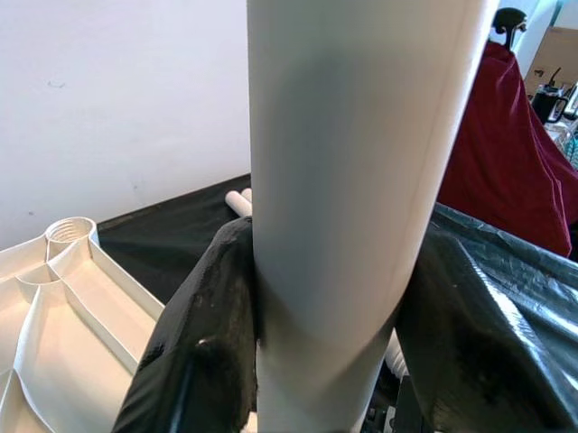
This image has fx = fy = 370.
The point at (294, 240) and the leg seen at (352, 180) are 0.014 meters apart.
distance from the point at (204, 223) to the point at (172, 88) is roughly 0.237 meters
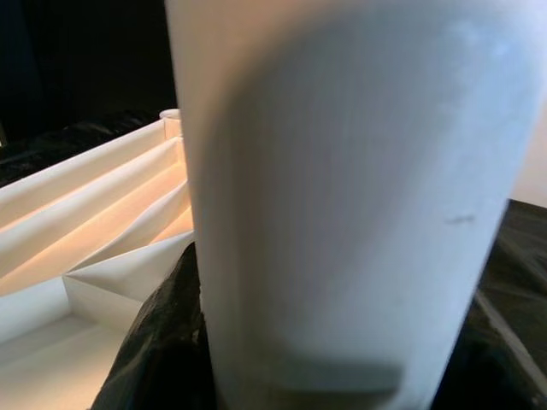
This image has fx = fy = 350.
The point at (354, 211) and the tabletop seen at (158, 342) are 0.038 meters apart.
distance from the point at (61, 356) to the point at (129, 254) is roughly 0.070 meters
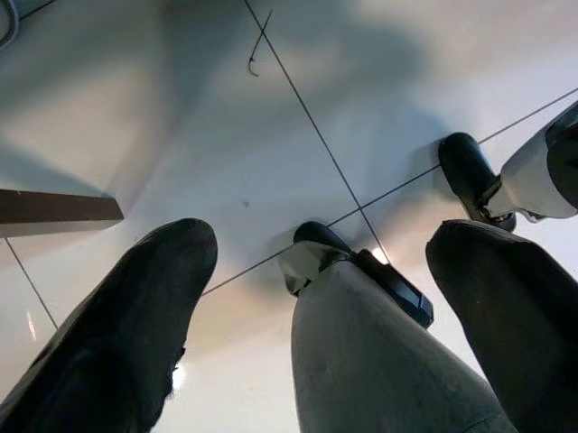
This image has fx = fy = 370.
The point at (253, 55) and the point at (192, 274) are 0.594 meters apart.
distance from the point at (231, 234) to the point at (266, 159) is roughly 0.141 meters
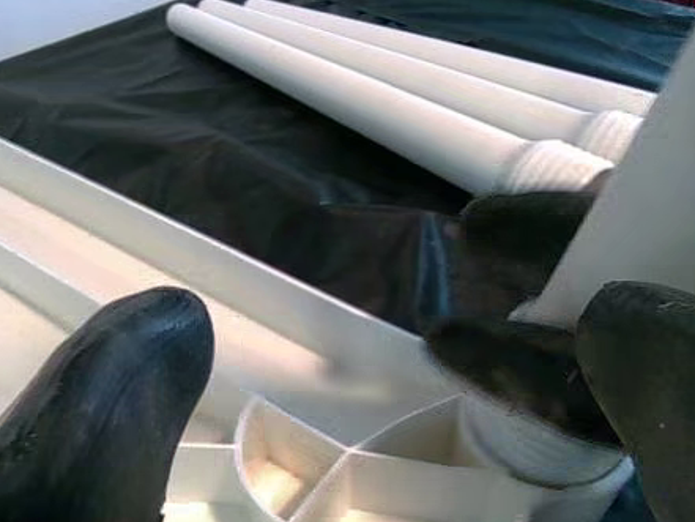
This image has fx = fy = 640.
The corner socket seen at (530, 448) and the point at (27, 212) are 0.264 meters apart.
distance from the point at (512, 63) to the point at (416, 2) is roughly 0.208 meters
